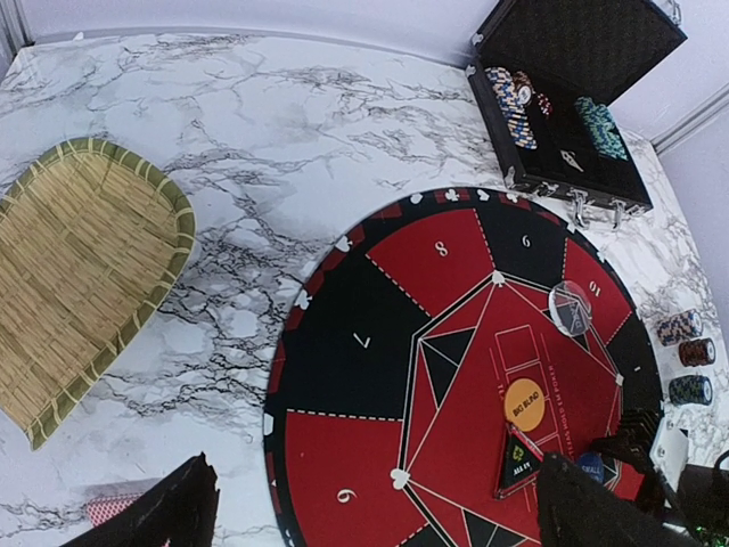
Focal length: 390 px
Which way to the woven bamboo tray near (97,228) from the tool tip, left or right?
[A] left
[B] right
A
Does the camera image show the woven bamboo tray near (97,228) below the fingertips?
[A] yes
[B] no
B
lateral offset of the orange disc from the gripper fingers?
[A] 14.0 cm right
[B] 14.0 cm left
A
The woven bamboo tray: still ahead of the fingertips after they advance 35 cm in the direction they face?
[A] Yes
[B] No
B
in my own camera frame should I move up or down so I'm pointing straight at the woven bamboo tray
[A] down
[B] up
B
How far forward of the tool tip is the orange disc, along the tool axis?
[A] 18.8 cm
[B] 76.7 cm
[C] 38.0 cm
A
